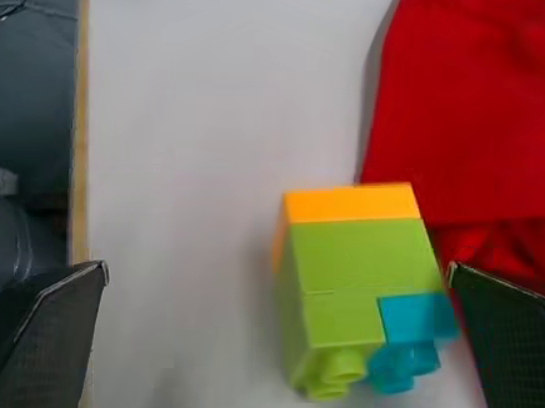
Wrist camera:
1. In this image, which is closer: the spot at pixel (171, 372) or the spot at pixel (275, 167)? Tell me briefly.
the spot at pixel (171, 372)
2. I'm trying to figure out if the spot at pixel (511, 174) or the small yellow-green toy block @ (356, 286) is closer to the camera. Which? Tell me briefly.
It's the small yellow-green toy block @ (356, 286).
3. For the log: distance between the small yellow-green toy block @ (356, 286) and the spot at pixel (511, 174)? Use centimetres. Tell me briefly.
Straight line: 7.7 centimetres.
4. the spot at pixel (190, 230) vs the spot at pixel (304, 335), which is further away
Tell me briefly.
the spot at pixel (190, 230)
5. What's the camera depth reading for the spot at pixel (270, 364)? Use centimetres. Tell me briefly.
I'd say 12.6 centimetres.
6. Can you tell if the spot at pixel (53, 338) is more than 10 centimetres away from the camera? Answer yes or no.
no
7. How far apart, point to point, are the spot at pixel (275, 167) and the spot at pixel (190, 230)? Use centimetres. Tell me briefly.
About 3.6 centimetres, straight-line.
